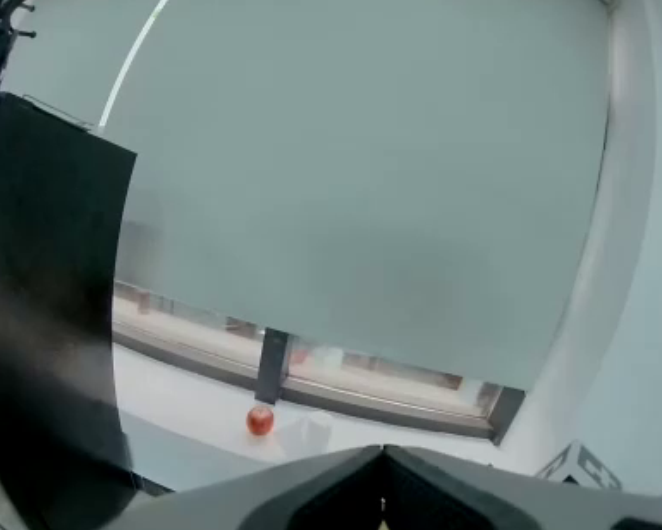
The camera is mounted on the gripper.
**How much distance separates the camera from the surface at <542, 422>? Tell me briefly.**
Estimated at 59.6 cm.

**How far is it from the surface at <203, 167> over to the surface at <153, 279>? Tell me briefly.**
Straight line: 37.5 cm.

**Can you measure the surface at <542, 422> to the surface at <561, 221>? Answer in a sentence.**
I'd say 71.2 cm.

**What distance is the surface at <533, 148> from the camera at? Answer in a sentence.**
The depth is 66.8 cm.

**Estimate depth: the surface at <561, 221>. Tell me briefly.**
Approximately 66.3 cm.

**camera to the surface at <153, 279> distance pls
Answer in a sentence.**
The surface at <153, 279> sits about 79.2 cm away.

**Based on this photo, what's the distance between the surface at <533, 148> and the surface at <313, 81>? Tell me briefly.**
Looks like 70.2 cm.

